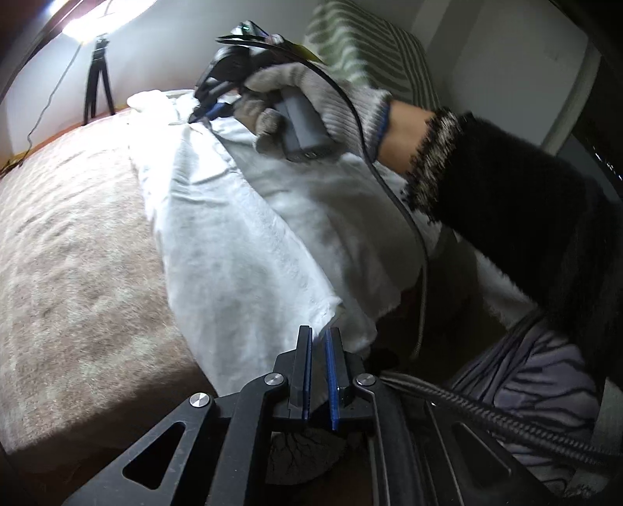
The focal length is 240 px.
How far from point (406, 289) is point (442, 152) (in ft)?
0.496

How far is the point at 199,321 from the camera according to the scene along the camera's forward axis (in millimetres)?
126

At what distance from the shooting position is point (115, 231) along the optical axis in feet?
0.497

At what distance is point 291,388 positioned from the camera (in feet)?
0.249

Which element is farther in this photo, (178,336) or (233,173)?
(233,173)

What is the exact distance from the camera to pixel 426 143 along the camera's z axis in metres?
0.139

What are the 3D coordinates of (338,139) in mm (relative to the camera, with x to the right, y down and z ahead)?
(18, -102, 167)

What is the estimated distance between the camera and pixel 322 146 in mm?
168

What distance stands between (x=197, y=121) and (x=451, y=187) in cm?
30.8

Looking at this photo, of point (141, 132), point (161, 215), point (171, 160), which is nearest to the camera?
point (161, 215)

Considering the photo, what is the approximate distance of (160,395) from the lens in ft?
0.356

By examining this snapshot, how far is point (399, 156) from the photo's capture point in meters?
0.158

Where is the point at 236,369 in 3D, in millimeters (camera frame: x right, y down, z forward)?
(-43, 55, 120)

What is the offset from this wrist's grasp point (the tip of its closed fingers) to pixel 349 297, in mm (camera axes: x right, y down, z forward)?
(27, -14, 51)

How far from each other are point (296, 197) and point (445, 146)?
0.138 meters

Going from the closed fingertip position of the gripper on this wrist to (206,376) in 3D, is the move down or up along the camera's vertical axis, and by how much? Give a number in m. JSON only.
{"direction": "down", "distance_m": 0.026}

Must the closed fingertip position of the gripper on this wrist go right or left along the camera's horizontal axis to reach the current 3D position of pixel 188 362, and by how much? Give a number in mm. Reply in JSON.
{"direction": "left", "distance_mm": 76}

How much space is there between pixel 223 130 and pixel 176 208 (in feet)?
0.710

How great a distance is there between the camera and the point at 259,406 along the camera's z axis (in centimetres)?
6.4

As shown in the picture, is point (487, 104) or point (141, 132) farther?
point (487, 104)

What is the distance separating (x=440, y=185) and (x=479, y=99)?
1283 millimetres

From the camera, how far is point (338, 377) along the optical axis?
7.9 centimetres

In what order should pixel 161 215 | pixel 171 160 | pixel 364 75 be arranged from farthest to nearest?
pixel 364 75, pixel 171 160, pixel 161 215

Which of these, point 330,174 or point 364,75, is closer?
point 330,174

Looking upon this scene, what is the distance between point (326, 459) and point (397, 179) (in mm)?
518

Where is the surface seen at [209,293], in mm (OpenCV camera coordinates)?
(-62, 14, 132)

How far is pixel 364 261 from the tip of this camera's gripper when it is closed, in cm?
9.8
